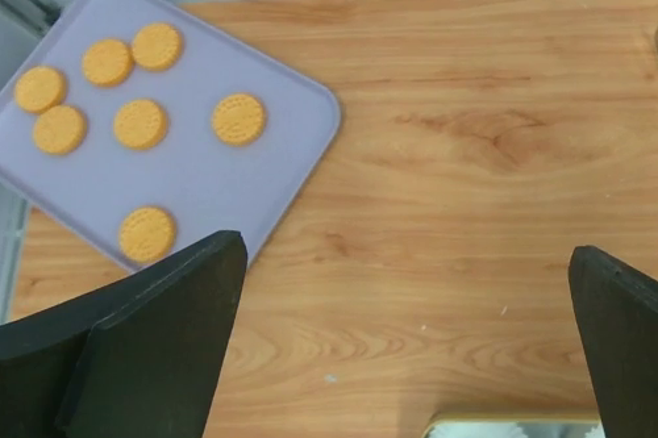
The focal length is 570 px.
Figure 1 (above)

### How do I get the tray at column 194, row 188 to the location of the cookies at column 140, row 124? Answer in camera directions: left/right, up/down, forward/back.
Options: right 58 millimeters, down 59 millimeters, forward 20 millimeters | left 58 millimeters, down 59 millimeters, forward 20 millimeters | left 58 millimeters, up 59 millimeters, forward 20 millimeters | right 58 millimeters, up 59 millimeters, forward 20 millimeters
left 58 millimeters, up 59 millimeters, forward 20 millimeters

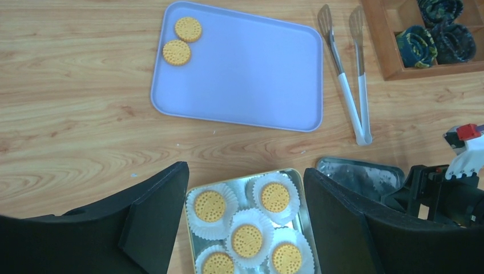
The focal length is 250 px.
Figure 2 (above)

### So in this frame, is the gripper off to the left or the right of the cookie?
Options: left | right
right

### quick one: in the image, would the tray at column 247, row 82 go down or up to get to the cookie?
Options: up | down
up

